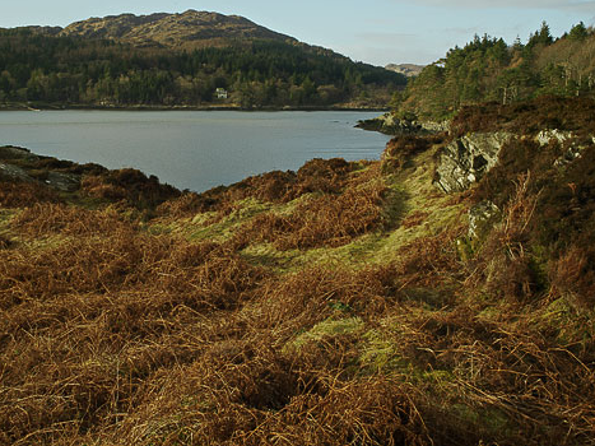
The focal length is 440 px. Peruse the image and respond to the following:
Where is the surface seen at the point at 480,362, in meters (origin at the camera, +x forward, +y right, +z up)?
(4.91, 1.87, -1.42)

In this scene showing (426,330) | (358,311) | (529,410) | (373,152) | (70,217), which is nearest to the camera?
(529,410)

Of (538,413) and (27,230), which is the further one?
(27,230)

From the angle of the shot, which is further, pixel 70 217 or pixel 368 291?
pixel 70 217

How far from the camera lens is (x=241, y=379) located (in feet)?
14.9

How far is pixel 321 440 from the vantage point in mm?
3568

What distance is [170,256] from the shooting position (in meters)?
9.47

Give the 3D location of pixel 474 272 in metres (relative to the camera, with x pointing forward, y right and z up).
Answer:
(7.48, 2.80, -0.76)

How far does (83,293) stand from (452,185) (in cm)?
915

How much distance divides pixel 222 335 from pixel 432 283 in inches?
145

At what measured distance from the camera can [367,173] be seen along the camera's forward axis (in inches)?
607

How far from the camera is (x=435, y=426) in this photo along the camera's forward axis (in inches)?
153

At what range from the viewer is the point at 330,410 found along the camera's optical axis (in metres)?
3.94

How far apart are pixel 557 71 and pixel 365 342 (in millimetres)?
73714

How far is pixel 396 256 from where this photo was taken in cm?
917

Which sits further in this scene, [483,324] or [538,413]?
[483,324]

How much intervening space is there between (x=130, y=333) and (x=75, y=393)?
5.19 feet

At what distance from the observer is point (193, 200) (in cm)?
1516

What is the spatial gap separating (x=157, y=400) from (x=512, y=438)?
3145mm

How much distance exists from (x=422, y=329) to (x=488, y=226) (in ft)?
11.3

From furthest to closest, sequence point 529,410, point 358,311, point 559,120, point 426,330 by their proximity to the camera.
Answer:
point 559,120 > point 358,311 > point 426,330 > point 529,410

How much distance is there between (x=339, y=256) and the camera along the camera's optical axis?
31.7 ft

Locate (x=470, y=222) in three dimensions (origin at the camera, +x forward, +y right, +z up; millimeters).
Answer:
(8744, 3237, 38)
